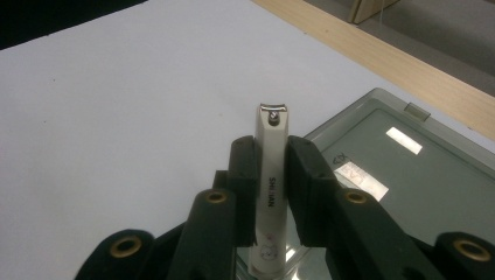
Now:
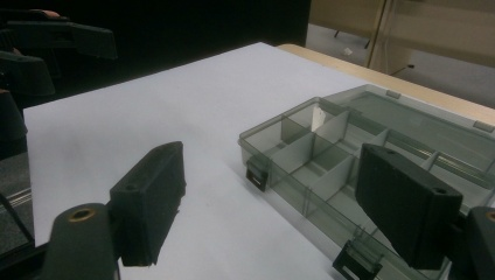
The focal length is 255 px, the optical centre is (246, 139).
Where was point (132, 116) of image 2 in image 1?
out of view
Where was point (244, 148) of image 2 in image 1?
out of view
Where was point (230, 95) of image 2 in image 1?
[143, 100]
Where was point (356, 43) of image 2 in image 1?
out of view
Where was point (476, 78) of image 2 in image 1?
[477, 14]
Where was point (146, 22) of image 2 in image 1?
out of view
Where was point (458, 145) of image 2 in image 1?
out of view
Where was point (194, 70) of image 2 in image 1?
[92, 38]
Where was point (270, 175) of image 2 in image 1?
out of view
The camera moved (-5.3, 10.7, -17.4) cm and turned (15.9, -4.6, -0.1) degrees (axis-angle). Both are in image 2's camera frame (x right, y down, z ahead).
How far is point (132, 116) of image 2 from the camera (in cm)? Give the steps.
In image 1: out of view, so can't triangulate
Estimated depth: about 38.9 cm
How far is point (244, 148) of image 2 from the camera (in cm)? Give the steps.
In image 1: out of view, so can't triangulate
Estimated depth: about 26.4 cm
